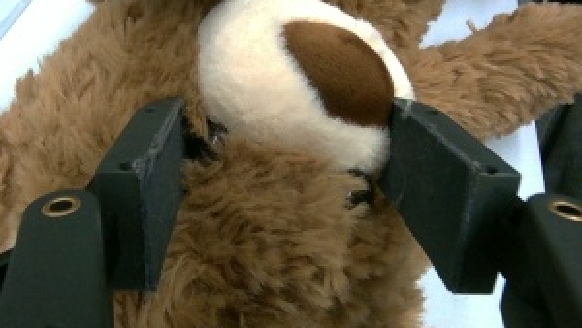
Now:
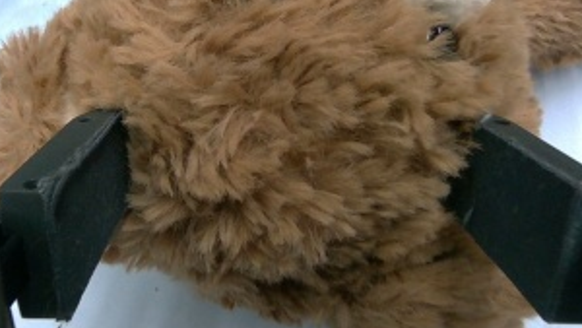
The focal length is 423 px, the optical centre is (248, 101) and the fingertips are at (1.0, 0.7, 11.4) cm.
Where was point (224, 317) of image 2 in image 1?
out of view
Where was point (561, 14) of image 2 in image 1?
[468, 111]
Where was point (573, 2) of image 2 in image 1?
[478, 102]
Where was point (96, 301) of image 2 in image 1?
out of view
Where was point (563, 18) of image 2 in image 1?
[469, 114]
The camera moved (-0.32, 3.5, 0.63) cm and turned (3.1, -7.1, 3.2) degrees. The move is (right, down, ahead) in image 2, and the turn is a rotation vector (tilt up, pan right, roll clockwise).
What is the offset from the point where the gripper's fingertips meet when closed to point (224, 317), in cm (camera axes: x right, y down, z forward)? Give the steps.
In image 1: out of view, so can't triangulate
Depth by eye ≈ 14.8 cm
Right of the camera = (x − centre x) × depth ÷ focal length = (224 − 248) × 14.8 ÷ 423 = -0.8 cm
Down from the camera = (y − centre y) × depth ÷ focal length = (317 − 101) × 14.8 ÷ 423 = 7.6 cm
From the fingertips = (right, down, depth) − fingertips = (-0.8, 7.6, 14.8) − (1.0, 0.7, 11.4) = (-1.8, 6.9, 3.4) cm
Is that point where the fingertips would close? no
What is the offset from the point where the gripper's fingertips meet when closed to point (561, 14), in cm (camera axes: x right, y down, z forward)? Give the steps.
In image 1: (468, 111)
Lens distortion: small
Corrected for the turn = (468, 111) rotated by (-3.1, 7.1, -3.2) degrees = (541, 121)
Shift in y = 121 − 14 = 107 px
Pixels from centre = 121 − 101 = 20 px
Depth = (focal length × move down − pixels from centre × move ahead) ÷ shift = (423 × 3.5 − 20 × 0.63) ÷ 107 = (1480.5 − 12.6) ÷ 107 = 1467.9 ÷ 107 = 13.7 cm
Right of the camera ≈ 10.3 cm
Down from the camera ≈ -2.8 cm
From the fingertips = (right, down, depth) − fingertips = (10.3, -2.8, 13.7) − (1.0, 0.7, 11.4) = (9.3, -3.5, 2.3) cm
Is that point where the fingertips would close? no
